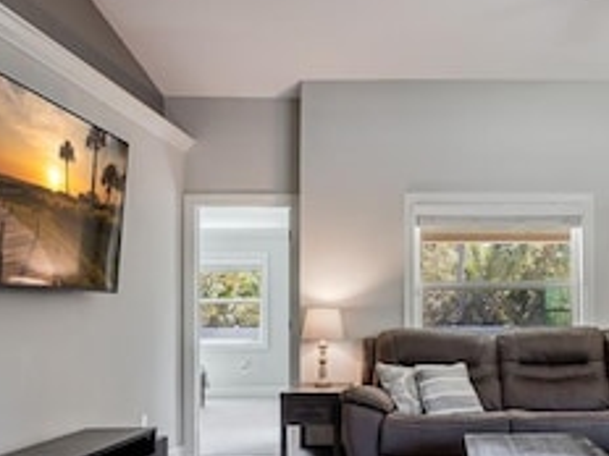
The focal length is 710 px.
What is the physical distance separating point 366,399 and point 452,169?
2.09 meters

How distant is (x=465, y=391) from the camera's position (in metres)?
4.72

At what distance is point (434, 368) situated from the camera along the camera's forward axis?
16.1ft

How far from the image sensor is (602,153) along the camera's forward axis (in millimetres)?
5400

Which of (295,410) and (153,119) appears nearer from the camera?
(295,410)

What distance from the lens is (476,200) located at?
554 cm

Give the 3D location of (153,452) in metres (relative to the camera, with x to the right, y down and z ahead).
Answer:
(-0.81, 1.29, 4.18)

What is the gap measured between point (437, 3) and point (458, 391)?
103 inches

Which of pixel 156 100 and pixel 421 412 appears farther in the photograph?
pixel 156 100

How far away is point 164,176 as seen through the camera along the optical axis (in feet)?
19.2

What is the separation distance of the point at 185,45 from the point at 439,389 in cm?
306

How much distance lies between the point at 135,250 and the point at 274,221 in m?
4.74

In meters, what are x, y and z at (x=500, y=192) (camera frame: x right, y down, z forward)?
(1.58, -0.28, 5.52)

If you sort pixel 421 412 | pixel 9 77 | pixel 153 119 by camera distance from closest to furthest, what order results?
pixel 9 77, pixel 421 412, pixel 153 119

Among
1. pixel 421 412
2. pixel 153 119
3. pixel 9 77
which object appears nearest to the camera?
pixel 9 77

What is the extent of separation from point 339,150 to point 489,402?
230 centimetres

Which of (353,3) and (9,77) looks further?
(353,3)

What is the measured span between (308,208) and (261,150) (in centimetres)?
69

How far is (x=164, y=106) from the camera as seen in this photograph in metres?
6.24

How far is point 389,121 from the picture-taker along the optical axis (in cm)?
574

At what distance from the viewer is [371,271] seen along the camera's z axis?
18.5ft

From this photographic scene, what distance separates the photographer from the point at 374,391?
15.0 feet

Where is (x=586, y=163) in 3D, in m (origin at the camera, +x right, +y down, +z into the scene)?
(2.27, -0.52, 5.42)
